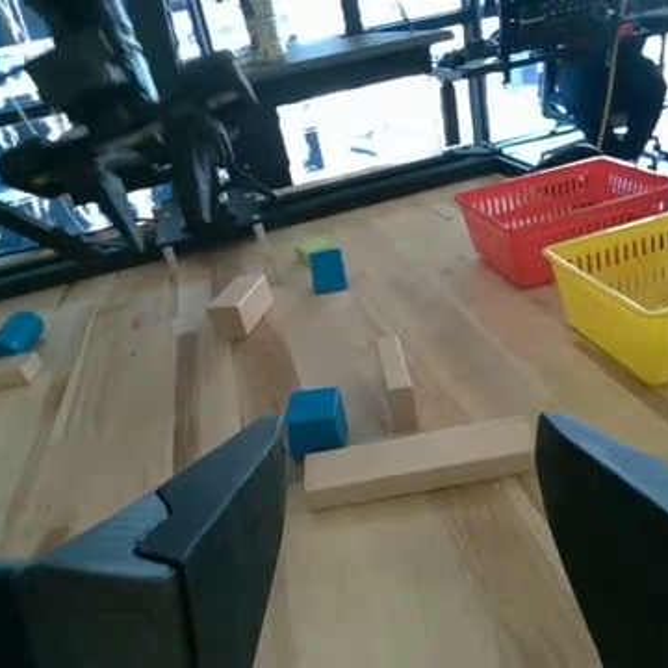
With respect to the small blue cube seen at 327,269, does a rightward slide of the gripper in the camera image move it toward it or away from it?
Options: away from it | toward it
away from it
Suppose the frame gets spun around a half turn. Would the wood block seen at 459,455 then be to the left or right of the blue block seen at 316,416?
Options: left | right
left
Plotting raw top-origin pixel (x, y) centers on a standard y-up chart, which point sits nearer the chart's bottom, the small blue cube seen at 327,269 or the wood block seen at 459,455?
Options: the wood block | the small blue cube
the small blue cube
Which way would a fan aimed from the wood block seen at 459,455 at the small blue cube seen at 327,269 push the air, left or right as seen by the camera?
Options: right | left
left
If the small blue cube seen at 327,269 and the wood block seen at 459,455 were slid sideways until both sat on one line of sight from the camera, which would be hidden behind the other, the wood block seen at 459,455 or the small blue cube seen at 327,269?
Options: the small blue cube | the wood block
the small blue cube
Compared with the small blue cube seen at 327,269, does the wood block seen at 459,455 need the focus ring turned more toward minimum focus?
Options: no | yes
yes
